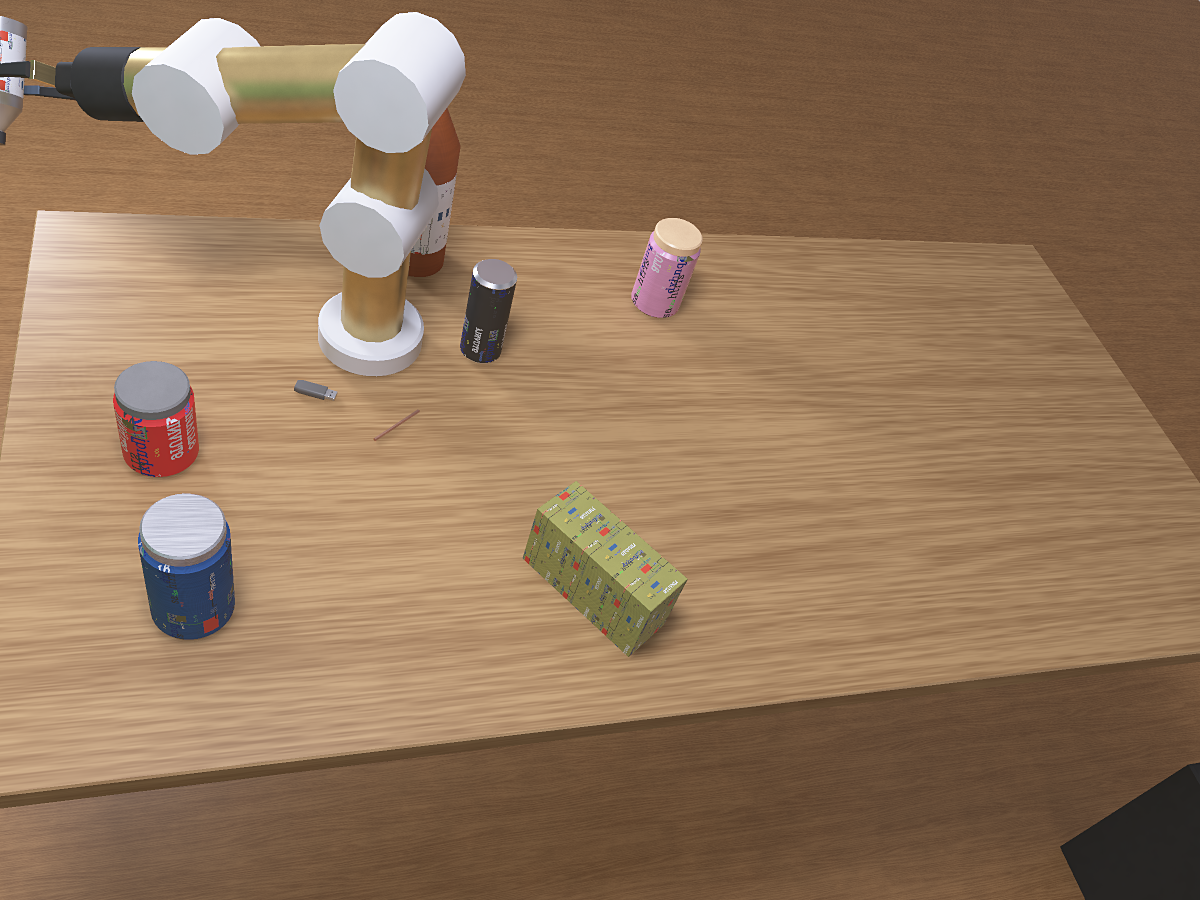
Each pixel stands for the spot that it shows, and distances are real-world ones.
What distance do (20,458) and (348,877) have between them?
962 mm

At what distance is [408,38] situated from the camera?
100.9cm

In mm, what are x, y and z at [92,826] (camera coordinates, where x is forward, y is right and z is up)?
(1697, -818, -607)

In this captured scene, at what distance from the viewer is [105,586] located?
3.374 feet

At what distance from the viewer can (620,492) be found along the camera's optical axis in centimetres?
125.1

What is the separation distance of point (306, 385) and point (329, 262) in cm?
23.2

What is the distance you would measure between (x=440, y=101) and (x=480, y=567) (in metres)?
0.48

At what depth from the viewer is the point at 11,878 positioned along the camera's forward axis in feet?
5.33

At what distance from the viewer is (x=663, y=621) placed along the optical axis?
1129 mm

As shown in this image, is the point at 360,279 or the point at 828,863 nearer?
the point at 360,279

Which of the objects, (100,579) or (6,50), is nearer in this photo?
(100,579)

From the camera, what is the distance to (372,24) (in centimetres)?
340.5

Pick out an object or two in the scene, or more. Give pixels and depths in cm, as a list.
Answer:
- box (602, 567): 106.1 cm
- jar (187, 565): 91.9 cm

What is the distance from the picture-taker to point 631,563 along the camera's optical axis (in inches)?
42.17

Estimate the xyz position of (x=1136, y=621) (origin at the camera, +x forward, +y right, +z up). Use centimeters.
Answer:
(130.4, 66.5, -21.3)

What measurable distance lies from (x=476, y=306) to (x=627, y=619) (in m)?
0.43

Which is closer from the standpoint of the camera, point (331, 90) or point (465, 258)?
point (331, 90)

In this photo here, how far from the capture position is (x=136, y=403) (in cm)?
104.3
